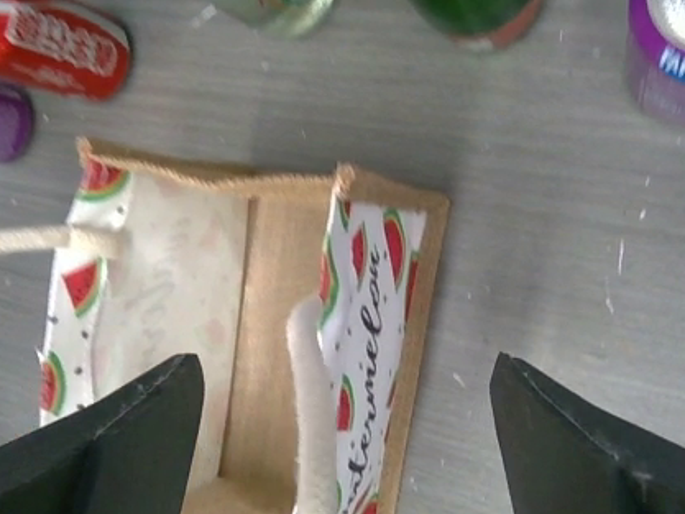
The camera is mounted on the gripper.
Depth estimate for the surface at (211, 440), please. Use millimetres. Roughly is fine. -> That's 415 mm.
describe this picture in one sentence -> A wrist camera view looks down past two dark gripper fingers at an open bag, with a few drink containers and other items around the edges of the frame.
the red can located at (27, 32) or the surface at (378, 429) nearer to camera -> the surface at (378, 429)
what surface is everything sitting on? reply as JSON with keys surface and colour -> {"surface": "flat scuffed surface", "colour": "grey"}
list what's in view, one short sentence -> A printed bag with rope handles, a red can, a purple can-like container, a round purple item, two greenish items at the top edge and two dark gripper fingers.
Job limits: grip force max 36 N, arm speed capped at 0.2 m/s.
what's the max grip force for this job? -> 36 N
